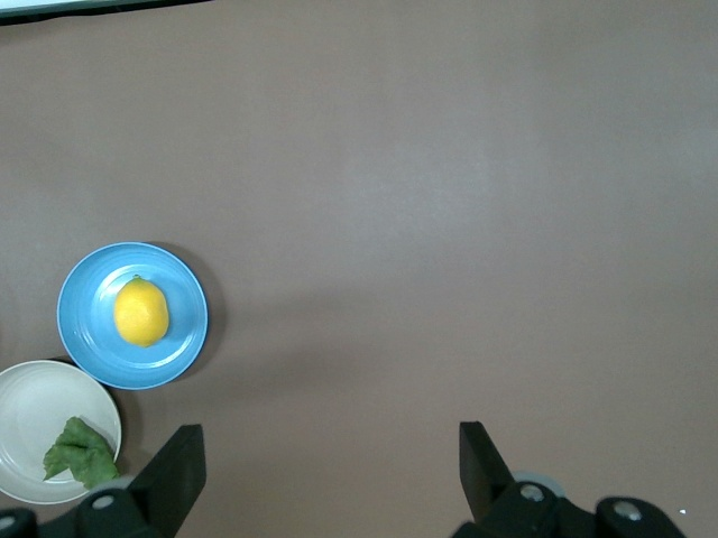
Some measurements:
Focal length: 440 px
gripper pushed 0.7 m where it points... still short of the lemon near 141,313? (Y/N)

N

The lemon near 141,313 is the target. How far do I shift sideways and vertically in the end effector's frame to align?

It's 25.6 cm to the left and 3.5 cm down in the gripper's frame.

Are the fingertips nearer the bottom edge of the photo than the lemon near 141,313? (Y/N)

Y.

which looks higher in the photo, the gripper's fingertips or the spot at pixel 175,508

The gripper's fingertips are higher in the photo.

